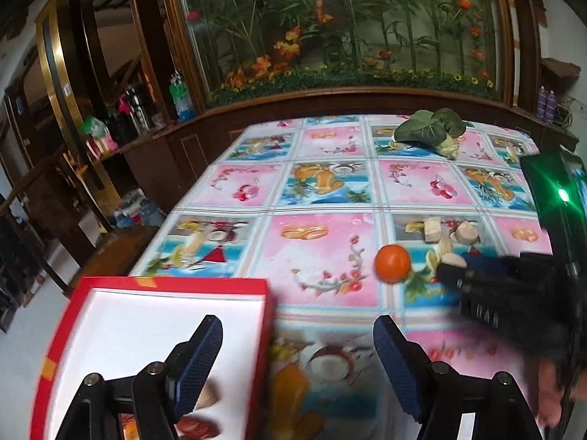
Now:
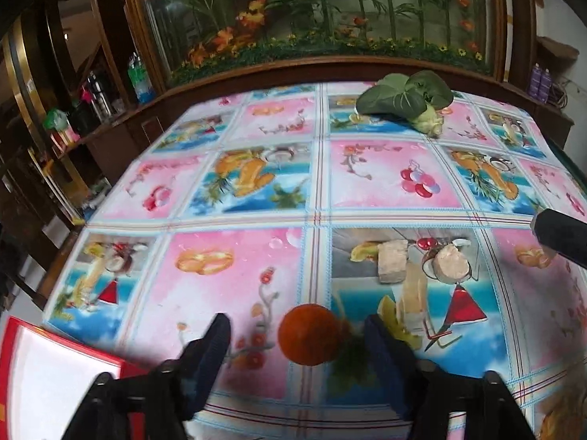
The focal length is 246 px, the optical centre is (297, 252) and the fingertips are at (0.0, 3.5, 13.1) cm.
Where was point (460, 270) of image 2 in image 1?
[472, 235]
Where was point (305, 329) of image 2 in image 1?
[393, 255]
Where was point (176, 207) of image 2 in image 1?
[268, 199]
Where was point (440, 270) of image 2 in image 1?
[460, 235]
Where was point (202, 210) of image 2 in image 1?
[293, 202]
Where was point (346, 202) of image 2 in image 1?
[398, 199]
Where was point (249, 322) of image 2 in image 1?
[347, 265]
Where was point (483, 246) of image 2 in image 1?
[487, 227]
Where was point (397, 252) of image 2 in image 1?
[436, 222]
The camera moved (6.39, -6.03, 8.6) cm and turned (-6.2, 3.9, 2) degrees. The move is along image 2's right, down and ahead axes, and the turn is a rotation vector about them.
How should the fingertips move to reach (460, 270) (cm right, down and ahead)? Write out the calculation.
Same point in image 1: (472, 235)
Lens distortion: too large to triangulate
Depth by eye ≈ 13.8 cm
Right of the camera ≈ 10.9 cm
Down from the camera ≈ 1.2 cm
Offset = (right, down, depth) − fingertips = (10.9, 1.2, 13.8) − (0.0, 3.5, 13.1) = (10.9, -2.3, 0.7) cm
If I closed now, would that point be between the fingertips? no
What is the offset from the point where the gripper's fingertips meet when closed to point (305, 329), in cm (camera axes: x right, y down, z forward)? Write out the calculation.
Same point in image 1: (393, 255)
Lens distortion: small
With the camera's turn undone = (393, 255) rotated by (6.2, -3.9, -2) degrees = (374, 226)
Parallax in y = 226 − 329 = -103 px
Pixels from centre = 226 − 252 = -26 px
Depth = (focal length × move down − pixels from centre × move ahead) / parallax = (246 × (-6.03) − (-26) × 8.6) / (-103) = (-1483.38 − (-223.6)) / (-103) = -1259.78 / (-103) = 12.2 cm
Right of the camera = (x − centre x) × depth / focal length = (305 − 297) × 12.2 / 246 = 0.4 cm
Down from the camera = (y − centre y) × depth / focal length = (329 − 252) × 12.2 / 246 = 3.8 cm
Offset = (right, down, depth) − fingertips = (0.4, 3.8, 12.2) − (0.0, 3.5, 13.1) = (0.4, 0.3, -0.9) cm
If I closed now, would that point be between the fingertips? yes
